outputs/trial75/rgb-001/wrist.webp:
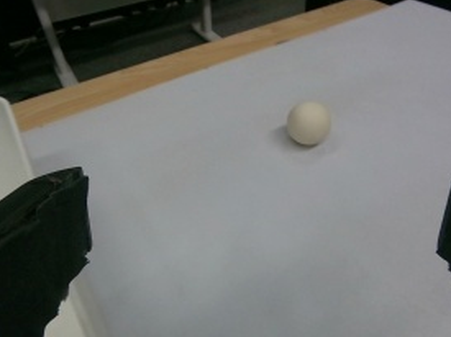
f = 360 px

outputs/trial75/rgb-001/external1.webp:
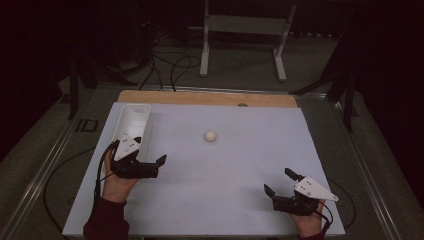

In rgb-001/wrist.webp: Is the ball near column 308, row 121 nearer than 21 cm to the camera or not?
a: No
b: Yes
a
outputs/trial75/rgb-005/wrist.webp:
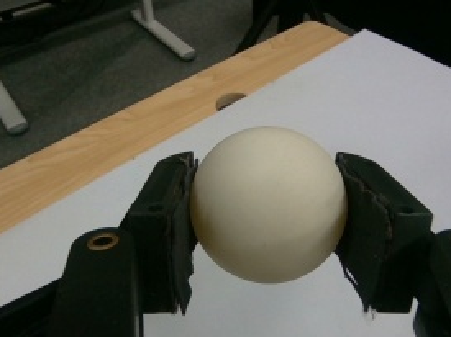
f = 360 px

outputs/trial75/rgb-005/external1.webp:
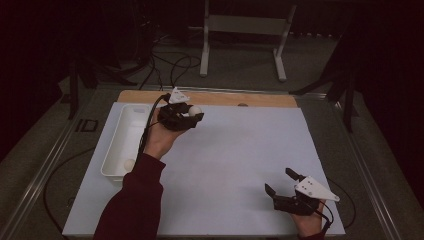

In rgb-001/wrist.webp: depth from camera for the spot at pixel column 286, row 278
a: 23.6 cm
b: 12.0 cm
a
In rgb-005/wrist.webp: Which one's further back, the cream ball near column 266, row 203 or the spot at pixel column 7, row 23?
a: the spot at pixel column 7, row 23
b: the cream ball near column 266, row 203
a
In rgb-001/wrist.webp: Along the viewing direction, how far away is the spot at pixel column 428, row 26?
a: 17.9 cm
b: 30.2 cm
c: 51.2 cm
c
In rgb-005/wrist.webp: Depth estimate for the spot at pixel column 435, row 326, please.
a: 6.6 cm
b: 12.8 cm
a
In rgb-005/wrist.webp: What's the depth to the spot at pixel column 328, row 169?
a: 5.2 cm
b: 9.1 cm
b
